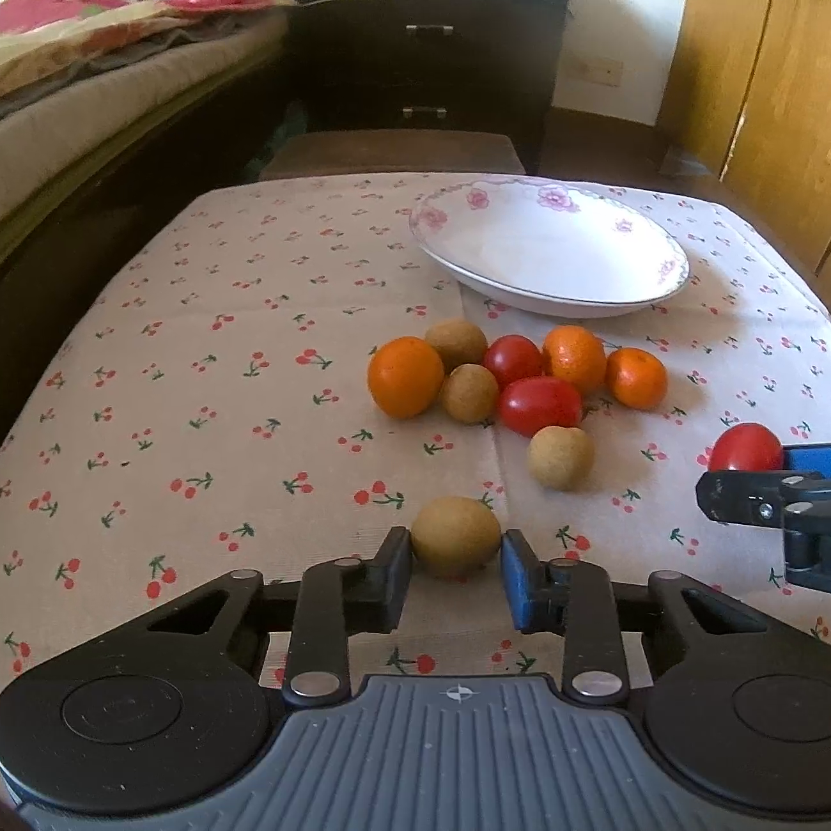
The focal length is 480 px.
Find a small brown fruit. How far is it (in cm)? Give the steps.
Pixel: (456, 535)
Edge pixels: (436, 498), (474, 573)
Apparent span = √((474 − 436)² + (573 − 498)²) = 84 px
Actual span ≈ 2.7 cm
Depth = focal length × actual span / apparent span = 480 × 2.7 / 84 = 15.4 cm
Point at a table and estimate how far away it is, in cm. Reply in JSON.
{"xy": [205, 397], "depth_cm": 20.9}
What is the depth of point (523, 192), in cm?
34.6
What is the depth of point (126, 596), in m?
0.141
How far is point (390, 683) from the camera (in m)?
0.060
